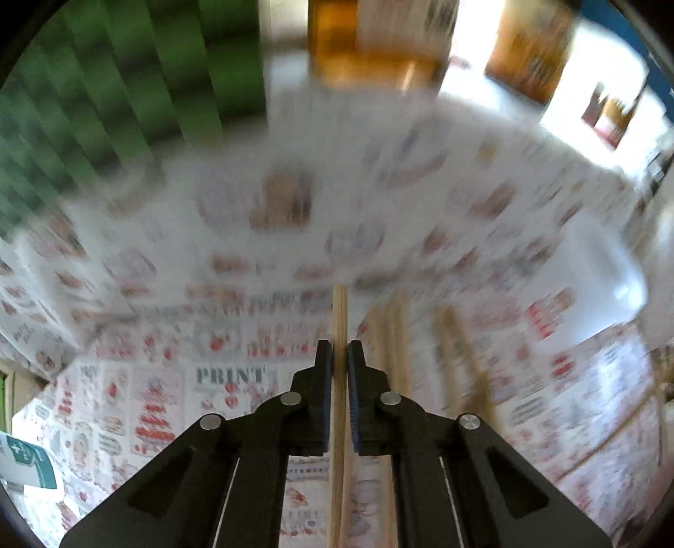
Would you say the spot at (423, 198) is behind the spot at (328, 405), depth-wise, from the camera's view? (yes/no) yes
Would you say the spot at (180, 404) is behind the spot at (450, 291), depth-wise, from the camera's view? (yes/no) no
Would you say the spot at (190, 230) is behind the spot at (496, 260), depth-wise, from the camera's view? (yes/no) no
